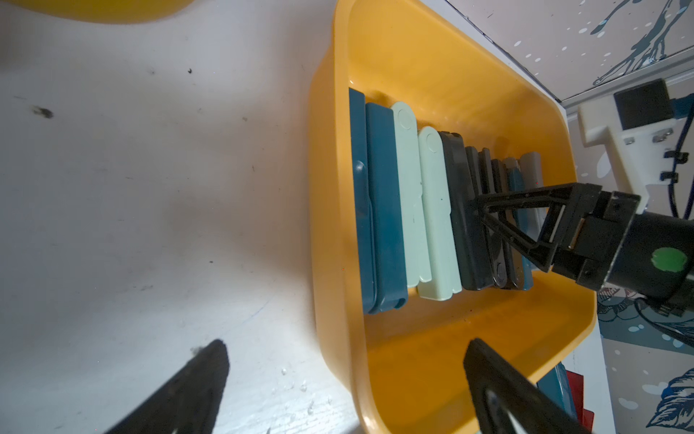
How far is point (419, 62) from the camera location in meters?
0.200

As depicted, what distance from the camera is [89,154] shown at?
0.117 m

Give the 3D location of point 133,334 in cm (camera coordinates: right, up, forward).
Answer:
(-10.2, -5.5, 11.7)

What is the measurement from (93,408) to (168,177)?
10.3 centimetres

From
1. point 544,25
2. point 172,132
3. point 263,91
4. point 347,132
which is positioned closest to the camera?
point 347,132

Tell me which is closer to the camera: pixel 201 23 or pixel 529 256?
pixel 201 23

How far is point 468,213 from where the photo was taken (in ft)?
0.728

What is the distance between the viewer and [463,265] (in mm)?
217

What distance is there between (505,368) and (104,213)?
0.581 feet

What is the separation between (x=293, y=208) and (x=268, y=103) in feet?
0.234

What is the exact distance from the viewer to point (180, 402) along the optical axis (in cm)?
6.9

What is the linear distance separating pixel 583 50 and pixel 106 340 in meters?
0.762

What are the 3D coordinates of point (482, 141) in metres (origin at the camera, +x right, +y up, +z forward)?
(0.177, 0.086, 0.316)

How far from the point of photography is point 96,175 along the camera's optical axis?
0.386 feet

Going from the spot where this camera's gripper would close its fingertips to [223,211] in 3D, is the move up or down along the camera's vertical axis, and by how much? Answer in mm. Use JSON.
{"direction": "up", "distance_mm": 51}

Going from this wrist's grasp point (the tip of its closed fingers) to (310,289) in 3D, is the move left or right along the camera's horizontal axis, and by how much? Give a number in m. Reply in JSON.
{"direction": "left", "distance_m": 0.024}

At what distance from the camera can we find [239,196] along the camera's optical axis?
152mm

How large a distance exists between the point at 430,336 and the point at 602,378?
0.522 meters

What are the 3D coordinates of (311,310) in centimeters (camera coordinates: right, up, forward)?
(-2.4, -6.4, 16.8)

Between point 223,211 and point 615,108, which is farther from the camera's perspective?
point 615,108

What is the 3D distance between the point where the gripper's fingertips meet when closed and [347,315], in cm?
1.2

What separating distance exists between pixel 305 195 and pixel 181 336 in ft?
0.342

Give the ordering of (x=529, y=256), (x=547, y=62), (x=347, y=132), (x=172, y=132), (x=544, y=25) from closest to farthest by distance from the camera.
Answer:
(x=347, y=132) < (x=172, y=132) < (x=529, y=256) < (x=544, y=25) < (x=547, y=62)

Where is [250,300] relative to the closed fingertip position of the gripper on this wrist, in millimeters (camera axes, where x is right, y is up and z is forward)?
(-58, 0, 52)

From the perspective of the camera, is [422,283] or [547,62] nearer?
[422,283]

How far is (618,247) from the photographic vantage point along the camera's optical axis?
15.9cm

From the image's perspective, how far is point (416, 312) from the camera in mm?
219
